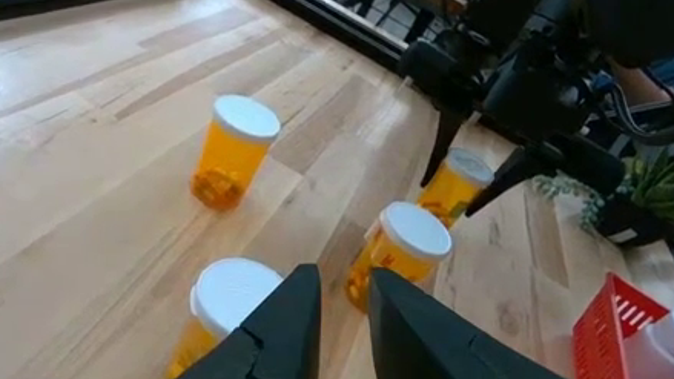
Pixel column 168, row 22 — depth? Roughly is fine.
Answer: 539 mm.
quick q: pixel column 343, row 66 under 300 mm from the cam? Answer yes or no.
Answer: No.
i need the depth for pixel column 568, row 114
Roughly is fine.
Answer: 339 mm.
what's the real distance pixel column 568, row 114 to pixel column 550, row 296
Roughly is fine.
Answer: 187 mm.
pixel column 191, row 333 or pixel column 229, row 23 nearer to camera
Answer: Pixel column 191, row 333.
